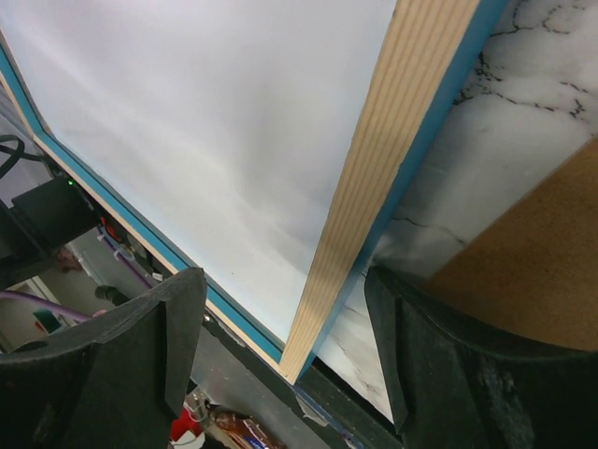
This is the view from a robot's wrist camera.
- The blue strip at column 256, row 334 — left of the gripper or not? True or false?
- true
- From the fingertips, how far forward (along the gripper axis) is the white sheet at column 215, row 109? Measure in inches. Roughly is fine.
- 2 inches
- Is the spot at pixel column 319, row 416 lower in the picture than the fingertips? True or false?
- true
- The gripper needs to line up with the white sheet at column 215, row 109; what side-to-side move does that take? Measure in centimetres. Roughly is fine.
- 3 centimetres to the left
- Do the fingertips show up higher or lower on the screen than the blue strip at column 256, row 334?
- higher
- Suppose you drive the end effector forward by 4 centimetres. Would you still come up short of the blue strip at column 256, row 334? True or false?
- false
